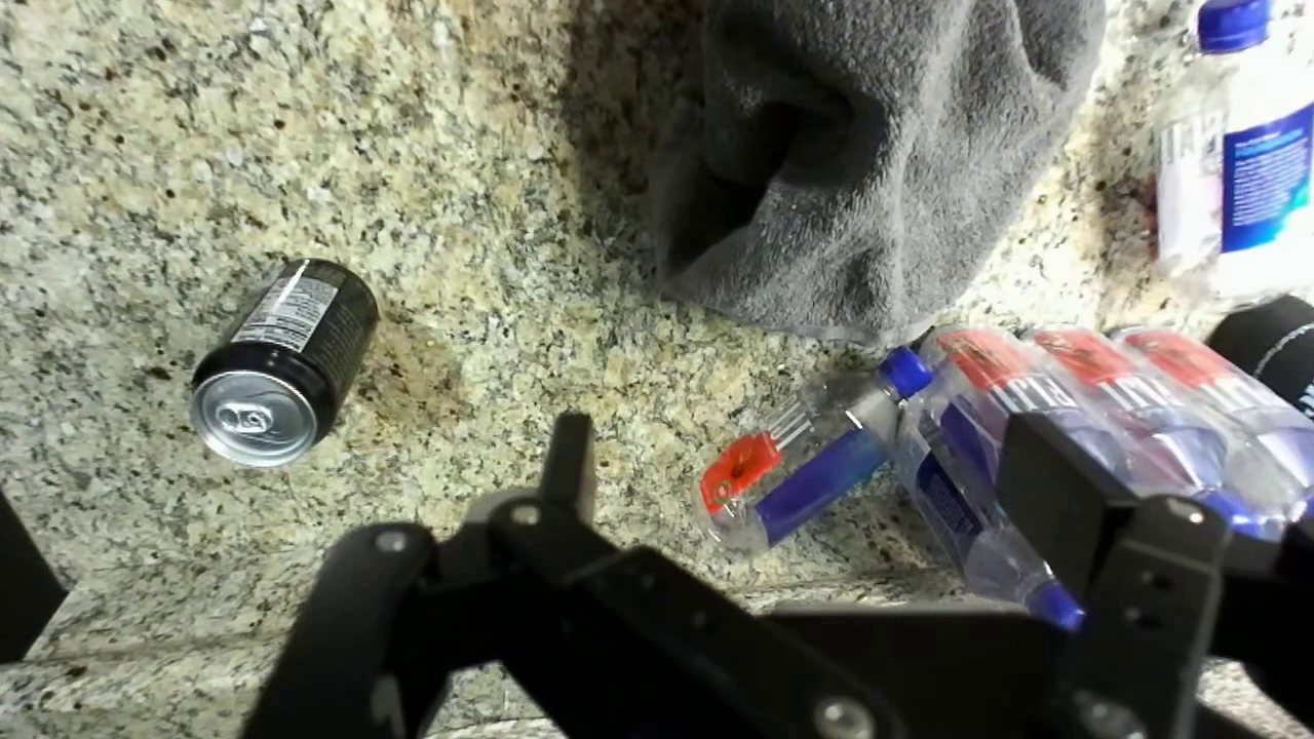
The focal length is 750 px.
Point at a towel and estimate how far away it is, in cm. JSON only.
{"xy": [892, 174], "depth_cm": 31.9}
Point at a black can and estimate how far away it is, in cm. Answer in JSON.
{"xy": [298, 339], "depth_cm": 36.2}
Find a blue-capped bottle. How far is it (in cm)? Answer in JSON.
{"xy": [1267, 174], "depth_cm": 40.6}
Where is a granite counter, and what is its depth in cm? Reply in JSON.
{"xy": [493, 205], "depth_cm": 43.5}
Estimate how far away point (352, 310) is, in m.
0.41
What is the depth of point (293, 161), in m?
0.41
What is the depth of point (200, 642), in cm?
48.1
